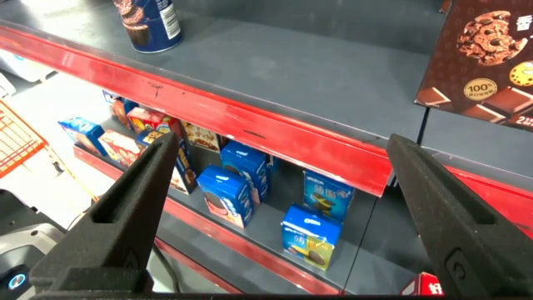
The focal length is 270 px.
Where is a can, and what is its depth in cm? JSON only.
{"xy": [148, 16], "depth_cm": 31.5}
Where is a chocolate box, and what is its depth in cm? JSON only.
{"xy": [476, 86], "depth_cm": 20.5}
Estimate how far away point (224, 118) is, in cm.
28.9
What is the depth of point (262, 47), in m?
0.338
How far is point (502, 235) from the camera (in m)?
0.072
